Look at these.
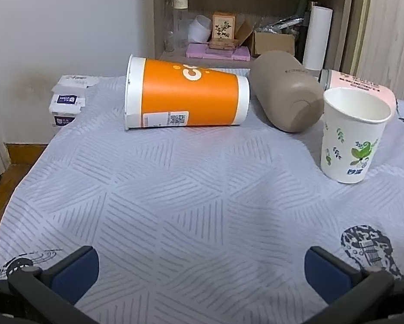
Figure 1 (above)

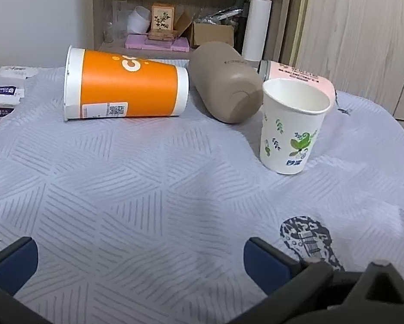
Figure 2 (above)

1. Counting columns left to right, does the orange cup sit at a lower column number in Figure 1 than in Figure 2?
no
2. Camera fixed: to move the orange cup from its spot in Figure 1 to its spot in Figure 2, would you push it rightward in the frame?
no
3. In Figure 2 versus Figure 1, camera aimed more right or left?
right
